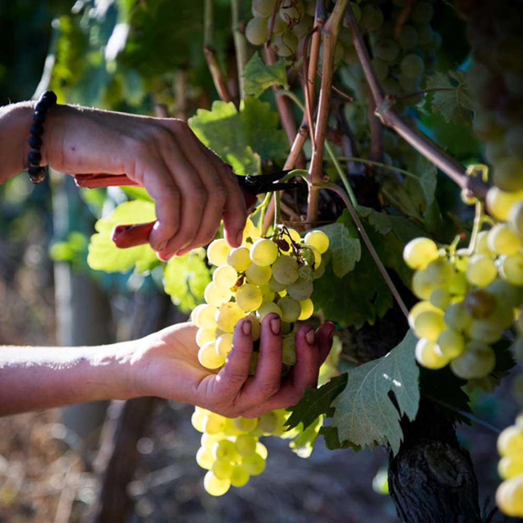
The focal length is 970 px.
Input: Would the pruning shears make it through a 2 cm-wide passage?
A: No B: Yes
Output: A
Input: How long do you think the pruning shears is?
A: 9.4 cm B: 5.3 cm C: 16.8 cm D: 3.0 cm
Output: C
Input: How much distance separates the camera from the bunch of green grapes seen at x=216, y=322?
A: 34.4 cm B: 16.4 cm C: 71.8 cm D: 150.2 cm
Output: C
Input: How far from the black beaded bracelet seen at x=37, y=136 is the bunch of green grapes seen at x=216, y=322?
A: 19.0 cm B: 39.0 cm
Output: A
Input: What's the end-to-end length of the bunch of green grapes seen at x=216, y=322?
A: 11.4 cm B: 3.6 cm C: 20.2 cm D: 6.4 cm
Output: C
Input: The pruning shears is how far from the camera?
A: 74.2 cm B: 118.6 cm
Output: A
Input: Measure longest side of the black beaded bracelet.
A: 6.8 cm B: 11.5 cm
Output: A
